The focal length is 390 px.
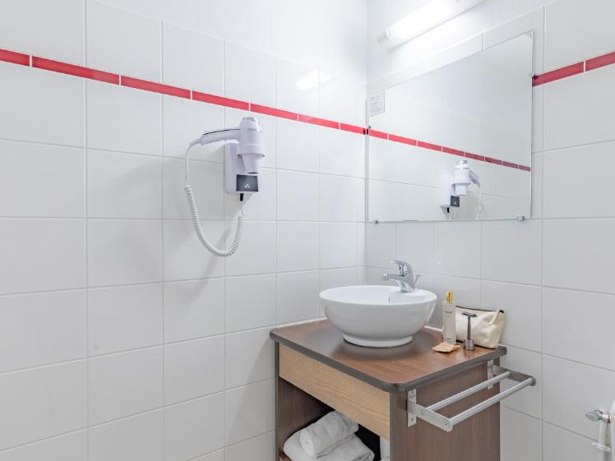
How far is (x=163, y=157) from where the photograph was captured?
1360mm

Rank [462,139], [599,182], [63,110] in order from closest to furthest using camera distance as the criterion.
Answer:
[599,182] < [63,110] < [462,139]

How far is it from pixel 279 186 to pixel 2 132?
84 centimetres

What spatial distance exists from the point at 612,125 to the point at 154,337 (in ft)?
4.99

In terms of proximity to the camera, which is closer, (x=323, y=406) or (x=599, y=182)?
(x=599, y=182)

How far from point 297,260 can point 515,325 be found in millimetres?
860

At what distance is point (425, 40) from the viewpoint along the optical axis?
1591 mm

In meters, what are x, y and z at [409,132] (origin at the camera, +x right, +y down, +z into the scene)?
(0.45, -0.43, 1.68)

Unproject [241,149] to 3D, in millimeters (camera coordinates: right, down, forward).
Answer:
(-216, -271, 1352)

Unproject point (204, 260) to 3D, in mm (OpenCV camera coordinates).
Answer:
(-355, 107, 1424)

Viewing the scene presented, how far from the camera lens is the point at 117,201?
4.22ft

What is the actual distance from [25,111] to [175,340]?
0.80 m

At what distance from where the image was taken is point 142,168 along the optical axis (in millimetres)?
1326

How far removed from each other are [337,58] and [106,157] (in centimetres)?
107

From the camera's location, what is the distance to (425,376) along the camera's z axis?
41.3 inches

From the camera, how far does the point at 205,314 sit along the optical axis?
4.69 ft

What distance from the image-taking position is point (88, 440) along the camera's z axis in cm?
124

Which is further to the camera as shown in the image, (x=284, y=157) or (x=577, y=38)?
(x=284, y=157)

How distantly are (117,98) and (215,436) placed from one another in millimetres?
1189

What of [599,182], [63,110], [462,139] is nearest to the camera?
[599,182]

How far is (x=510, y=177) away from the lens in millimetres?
1252

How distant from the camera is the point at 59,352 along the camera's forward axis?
1206 millimetres
